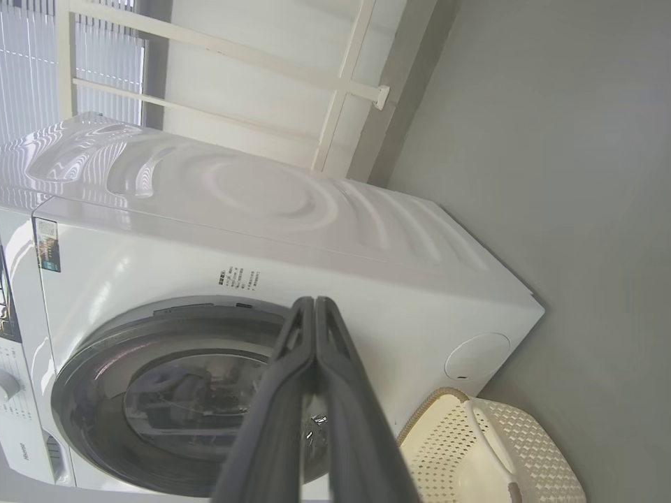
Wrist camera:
**Question:** what depth is the spot at pixel <307, 256> at
[1] 23 cm [2] 45 cm [3] 85 cm [4] 161 cm
**Answer:** 2

**Question:** How far off is the spot at pixel <379, 86> from whoever took this picture?
[1] 262 cm [2] 130 cm [3] 372 cm [4] 184 cm
**Answer:** 2

**Question:** Looking at this photo, is the spot at pixel <433, 83> or the spot at pixel <614, 407> farther from where the picture was taken?
[1] the spot at pixel <614, 407> [2] the spot at pixel <433, 83>
**Answer:** 2

**Question:** Can you tell how far the spot at pixel <205, 212> is from the camera?
[1] 46 cm [2] 290 cm [3] 157 cm [4] 85 cm
**Answer:** 1

**Question:** How far is the spot at pixel <497, 484> from me, looking through this camera?
[1] 13 cm [2] 56 cm [3] 27 cm [4] 119 cm
**Answer:** 2

**Question:** Can you measure the spot at pixel <379, 86> to the spot at pixel <207, 389>?
[1] 77 cm [2] 118 cm
**Answer:** 2

